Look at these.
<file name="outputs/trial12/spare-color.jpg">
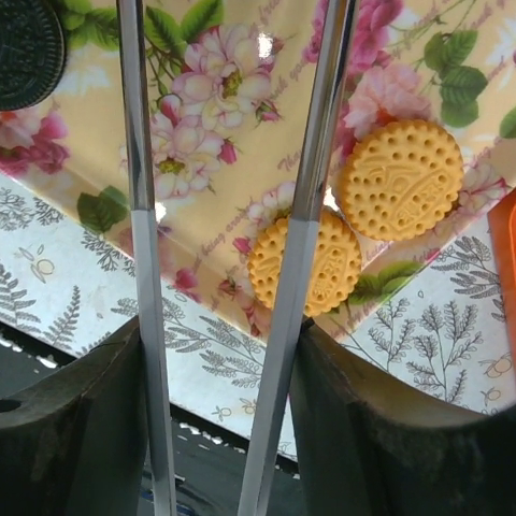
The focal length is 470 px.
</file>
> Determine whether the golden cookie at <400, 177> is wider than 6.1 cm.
No
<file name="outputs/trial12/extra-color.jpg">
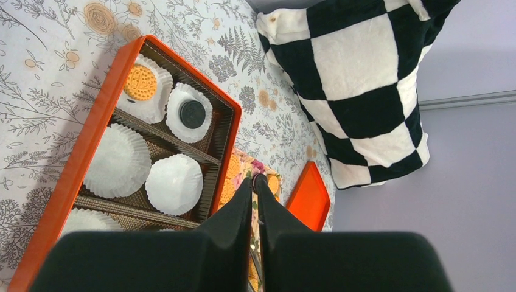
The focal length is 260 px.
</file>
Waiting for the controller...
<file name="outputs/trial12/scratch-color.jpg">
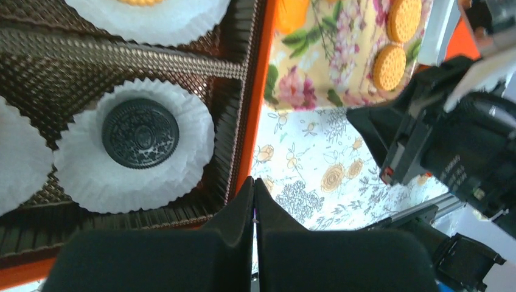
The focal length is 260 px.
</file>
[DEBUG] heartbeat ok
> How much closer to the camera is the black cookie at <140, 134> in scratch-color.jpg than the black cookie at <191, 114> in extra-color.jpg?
26.8 cm
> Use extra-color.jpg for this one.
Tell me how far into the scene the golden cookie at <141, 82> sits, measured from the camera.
35.9 cm
